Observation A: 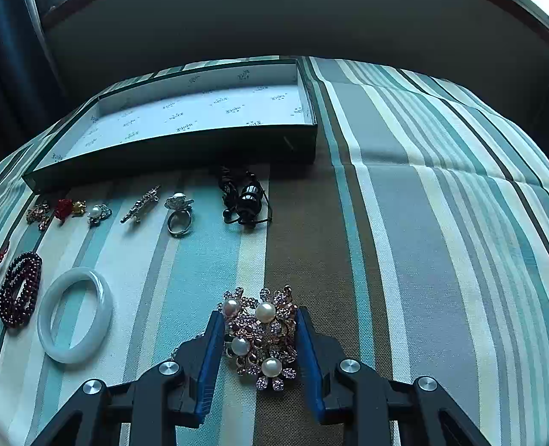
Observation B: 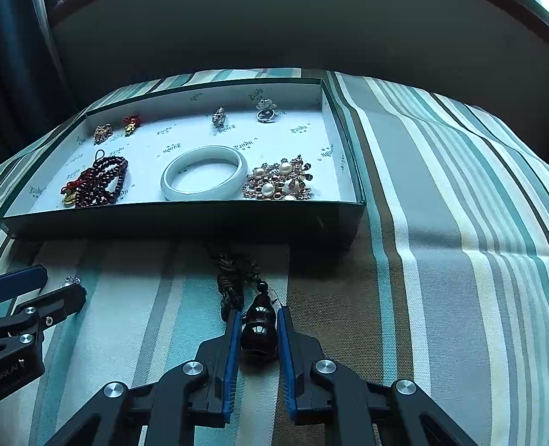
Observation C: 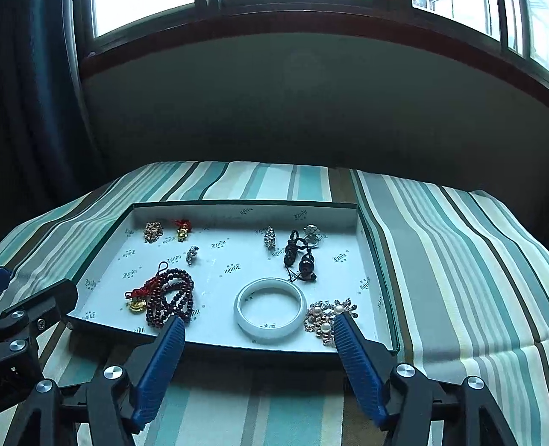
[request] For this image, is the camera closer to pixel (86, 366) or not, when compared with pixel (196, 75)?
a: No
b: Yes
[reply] b: Yes
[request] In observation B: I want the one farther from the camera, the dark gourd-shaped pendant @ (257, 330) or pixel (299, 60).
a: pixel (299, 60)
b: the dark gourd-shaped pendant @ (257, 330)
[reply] a: pixel (299, 60)
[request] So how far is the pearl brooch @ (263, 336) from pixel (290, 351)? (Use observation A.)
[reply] 15 millimeters.
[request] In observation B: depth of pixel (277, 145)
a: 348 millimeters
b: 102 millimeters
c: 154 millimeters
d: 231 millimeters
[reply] d: 231 millimeters
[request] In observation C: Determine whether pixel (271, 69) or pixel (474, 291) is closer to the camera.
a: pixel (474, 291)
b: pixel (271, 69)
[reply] a: pixel (474, 291)
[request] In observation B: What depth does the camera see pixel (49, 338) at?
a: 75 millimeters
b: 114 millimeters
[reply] b: 114 millimeters
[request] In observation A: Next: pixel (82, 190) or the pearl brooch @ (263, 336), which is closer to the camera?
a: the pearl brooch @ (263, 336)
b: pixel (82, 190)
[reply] a: the pearl brooch @ (263, 336)
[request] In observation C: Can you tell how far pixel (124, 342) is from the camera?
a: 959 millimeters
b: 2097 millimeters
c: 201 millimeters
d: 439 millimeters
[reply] c: 201 millimeters
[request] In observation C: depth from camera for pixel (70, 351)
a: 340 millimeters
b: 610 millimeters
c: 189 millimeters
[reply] c: 189 millimeters
